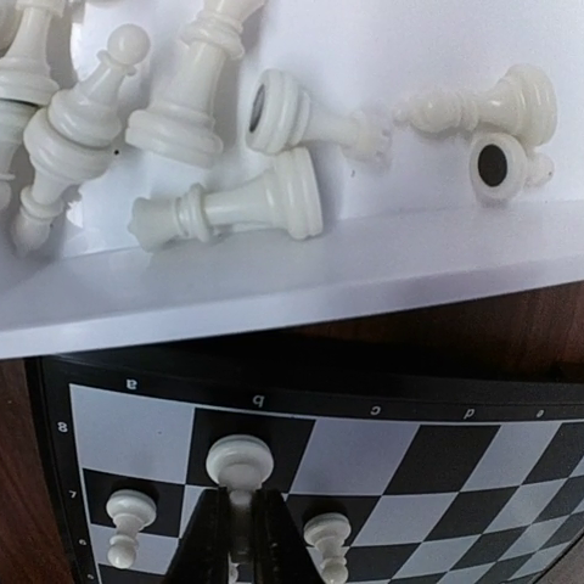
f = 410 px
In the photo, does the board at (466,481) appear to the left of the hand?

no

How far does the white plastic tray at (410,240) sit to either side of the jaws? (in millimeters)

right: 32 mm

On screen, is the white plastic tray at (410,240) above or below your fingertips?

above

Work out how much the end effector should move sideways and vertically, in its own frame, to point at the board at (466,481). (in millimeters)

right: 78 mm and down: 20 mm

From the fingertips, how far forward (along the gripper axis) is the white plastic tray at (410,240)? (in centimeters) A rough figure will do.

1 cm

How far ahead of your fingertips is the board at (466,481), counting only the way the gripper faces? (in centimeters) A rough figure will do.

2 cm

